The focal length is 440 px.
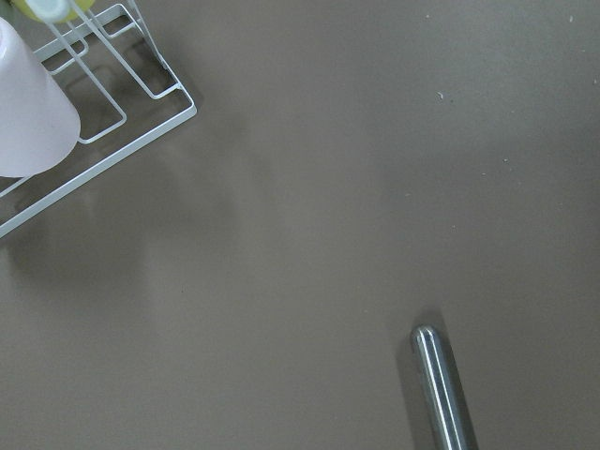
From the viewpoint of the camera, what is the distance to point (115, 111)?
0.395 meters

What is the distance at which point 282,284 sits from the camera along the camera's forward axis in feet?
1.207

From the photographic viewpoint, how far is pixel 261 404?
1.138 ft

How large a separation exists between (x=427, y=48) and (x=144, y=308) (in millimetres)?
353

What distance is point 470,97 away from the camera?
412 mm

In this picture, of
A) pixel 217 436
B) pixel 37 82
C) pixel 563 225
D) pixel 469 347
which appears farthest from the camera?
pixel 563 225

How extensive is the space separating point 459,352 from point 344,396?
0.103 m

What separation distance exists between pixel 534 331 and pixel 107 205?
380 millimetres

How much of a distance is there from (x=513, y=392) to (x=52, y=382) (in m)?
0.371

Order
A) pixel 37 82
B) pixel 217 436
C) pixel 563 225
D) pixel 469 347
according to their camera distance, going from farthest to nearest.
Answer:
pixel 563 225
pixel 469 347
pixel 217 436
pixel 37 82

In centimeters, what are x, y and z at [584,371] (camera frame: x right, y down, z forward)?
(23.7, 12.0, 36.1)

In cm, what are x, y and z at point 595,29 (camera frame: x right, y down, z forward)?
(29.6, -19.9, 43.4)

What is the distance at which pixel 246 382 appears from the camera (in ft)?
1.149

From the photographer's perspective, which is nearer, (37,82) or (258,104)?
(37,82)

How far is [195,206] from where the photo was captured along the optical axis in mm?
380

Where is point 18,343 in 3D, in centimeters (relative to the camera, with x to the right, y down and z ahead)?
(-22.8, 9.4, 35.0)

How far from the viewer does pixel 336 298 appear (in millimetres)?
367

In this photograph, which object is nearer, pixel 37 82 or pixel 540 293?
pixel 37 82

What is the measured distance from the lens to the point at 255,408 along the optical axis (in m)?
0.346

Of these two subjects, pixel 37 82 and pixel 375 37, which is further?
pixel 375 37

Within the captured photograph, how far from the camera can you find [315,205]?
0.384m

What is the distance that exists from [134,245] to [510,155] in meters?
0.345

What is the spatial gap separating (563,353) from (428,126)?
0.228 m
